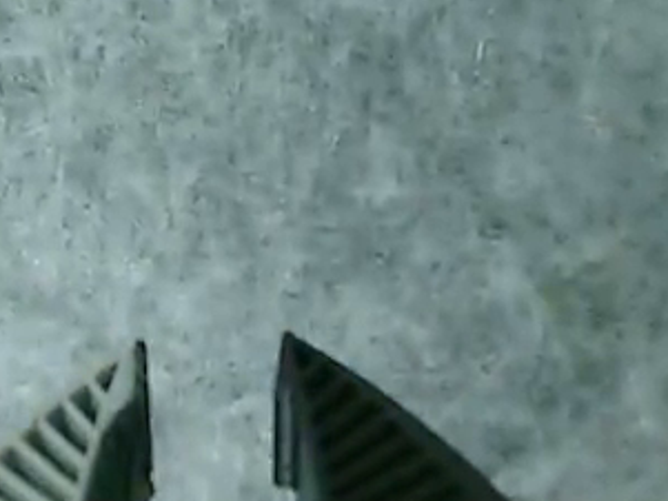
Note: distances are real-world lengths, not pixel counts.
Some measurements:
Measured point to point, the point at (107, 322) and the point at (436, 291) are 4.7 cm apart.
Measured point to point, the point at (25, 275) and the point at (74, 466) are 4.5 cm apart.
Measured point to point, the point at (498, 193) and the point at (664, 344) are 3.4 cm apart.
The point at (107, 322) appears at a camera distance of 14.2 cm.
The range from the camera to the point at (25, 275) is 13.9 cm.
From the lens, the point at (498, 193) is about 14.6 cm away.
